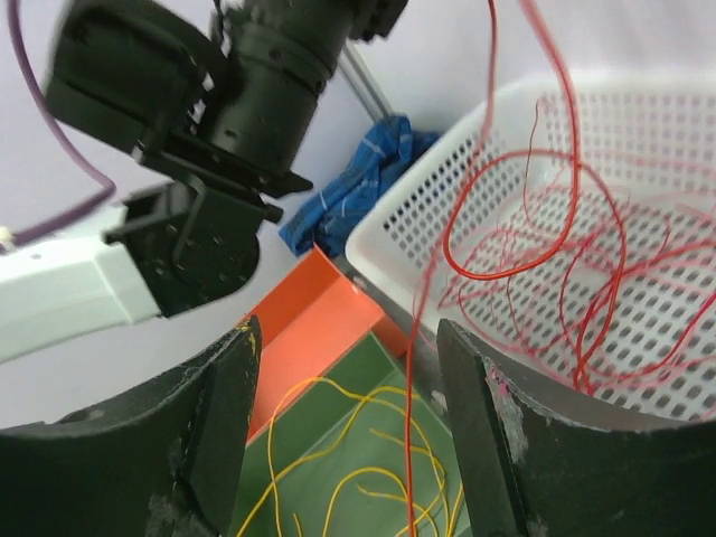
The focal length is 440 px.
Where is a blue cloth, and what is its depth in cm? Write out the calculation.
Position in the image: (392, 145)
Edges: (299, 254), (412, 128)
Apparent size = sqrt((412 - 299)**2 + (254 - 128)**2) = 169 px
Real size ~ 23.0 cm
Depth = focal length * real size / apparent size = 440 * 23.0 / 169 = 59.9 cm
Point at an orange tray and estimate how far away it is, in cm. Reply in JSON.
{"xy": [317, 313], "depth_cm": 56.2}
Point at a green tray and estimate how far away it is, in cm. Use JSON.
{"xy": [314, 420], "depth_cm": 41.8}
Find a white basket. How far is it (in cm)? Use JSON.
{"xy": [657, 120], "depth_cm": 34.7}
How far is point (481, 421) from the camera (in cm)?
10.1
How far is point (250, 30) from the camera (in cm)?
21.5
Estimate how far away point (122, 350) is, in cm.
65.3
